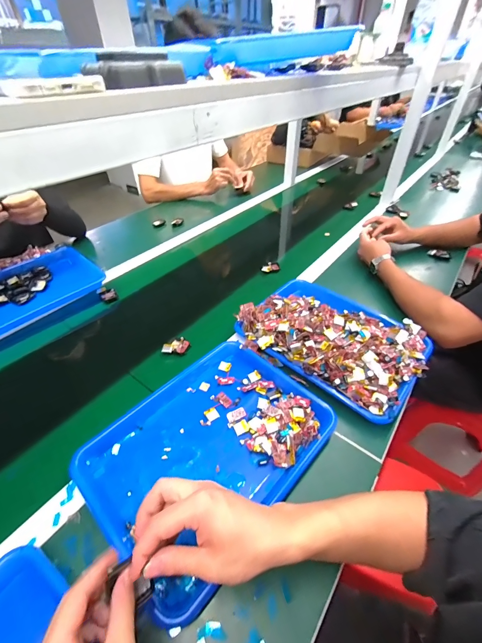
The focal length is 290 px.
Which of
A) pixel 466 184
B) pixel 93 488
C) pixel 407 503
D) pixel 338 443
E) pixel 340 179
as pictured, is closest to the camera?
pixel 407 503

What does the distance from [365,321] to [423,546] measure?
0.368m

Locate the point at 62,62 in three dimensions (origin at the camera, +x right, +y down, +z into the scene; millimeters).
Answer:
(-171, -248, 274)

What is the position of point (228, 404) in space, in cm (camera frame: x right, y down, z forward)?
(-2.1, 14.0, 48.1)

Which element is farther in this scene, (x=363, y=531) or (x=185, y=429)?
(x=185, y=429)

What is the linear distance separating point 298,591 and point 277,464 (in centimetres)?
13.4

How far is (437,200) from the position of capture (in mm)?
1793

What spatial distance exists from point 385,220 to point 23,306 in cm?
95.0

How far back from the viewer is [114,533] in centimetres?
34.0

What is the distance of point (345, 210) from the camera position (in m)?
1.052

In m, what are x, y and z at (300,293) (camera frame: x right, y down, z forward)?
(0.146, -0.069, 0.700)

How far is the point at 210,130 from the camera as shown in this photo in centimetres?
35.1

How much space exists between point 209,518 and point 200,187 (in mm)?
1130

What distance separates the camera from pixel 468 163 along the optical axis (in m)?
1.513

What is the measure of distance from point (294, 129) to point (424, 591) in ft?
4.288

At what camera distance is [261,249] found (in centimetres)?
170.4

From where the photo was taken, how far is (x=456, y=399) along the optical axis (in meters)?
0.765

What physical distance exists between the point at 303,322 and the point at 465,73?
185.1cm

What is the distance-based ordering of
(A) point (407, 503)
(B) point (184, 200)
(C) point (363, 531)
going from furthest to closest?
(B) point (184, 200) > (A) point (407, 503) > (C) point (363, 531)

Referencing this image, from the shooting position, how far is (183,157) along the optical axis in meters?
1.210

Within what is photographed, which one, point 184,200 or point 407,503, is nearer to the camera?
point 407,503

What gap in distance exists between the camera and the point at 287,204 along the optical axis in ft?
4.402

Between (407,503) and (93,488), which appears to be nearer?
(407,503)
